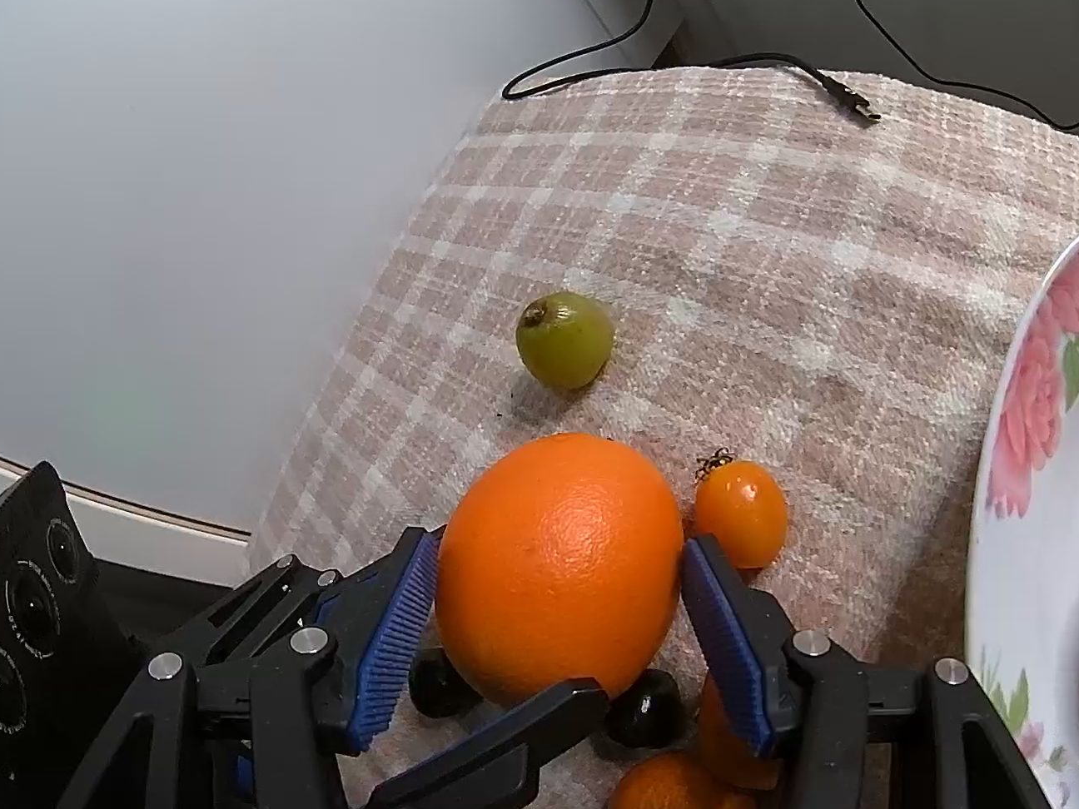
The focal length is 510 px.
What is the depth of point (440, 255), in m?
0.263
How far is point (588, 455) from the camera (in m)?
0.125
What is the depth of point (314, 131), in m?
0.253
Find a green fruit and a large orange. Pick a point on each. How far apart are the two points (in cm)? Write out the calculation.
Green fruit: at (565, 339), depth ≈ 16.8 cm
Large orange: at (559, 568), depth ≈ 10.7 cm
Offset in the image plane ≈ 5.7 cm
Depth offset = 16.8 − 10.7 = 6.1 cm
Total distance = √(offset in the image plane² + depth offset²) = √(5.7² + 6.1²) = 8.3 cm
